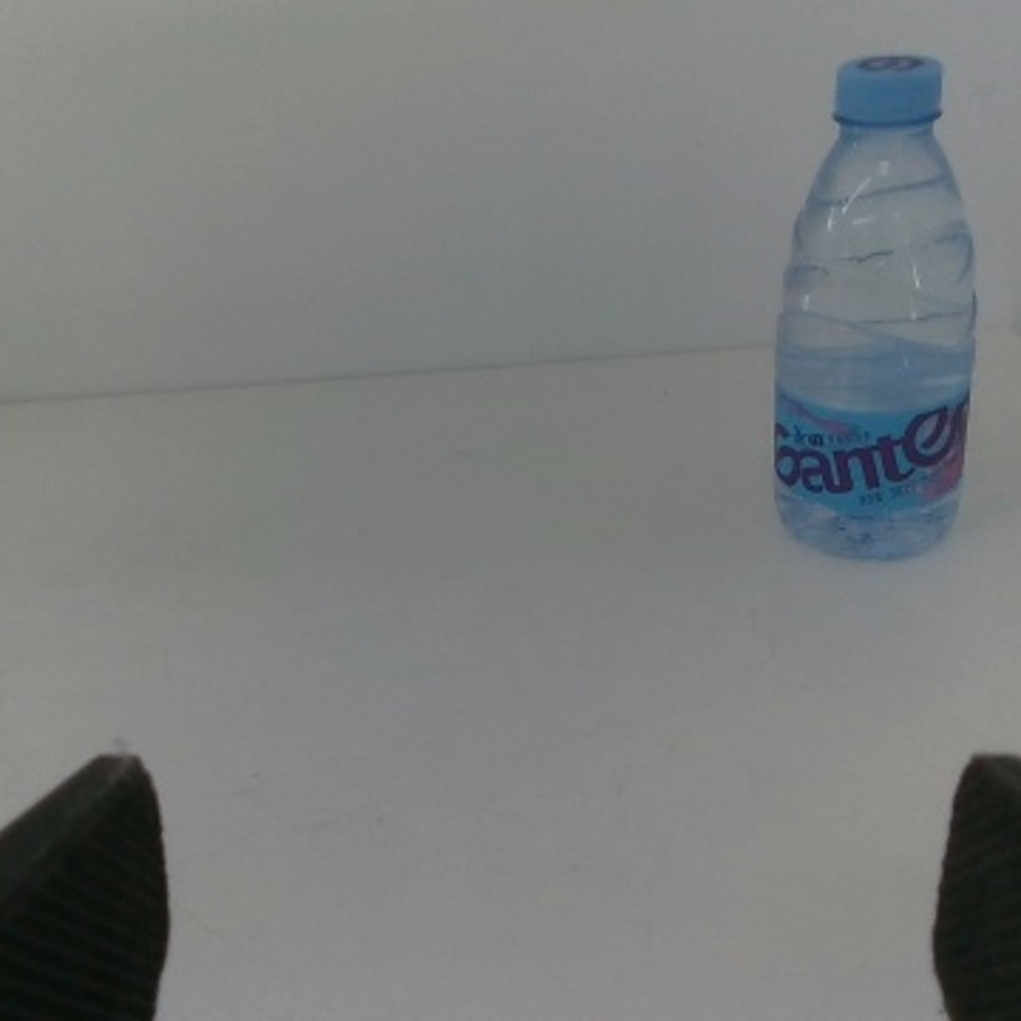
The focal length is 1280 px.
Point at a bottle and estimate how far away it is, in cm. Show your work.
Position in the image: (877, 285)
Endpoints: (867, 558), (887, 59)
Size in the image = √((887 - 867)² + (558 - 59)²) = 499 px
Actual size ≈ 16.4 cm
Distance = focal length × actual size / size in the image = 1280 × 16.4 / 499 = 42.1 cm
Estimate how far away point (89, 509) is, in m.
0.545
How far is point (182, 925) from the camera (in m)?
0.338
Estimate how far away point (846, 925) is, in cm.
31.9
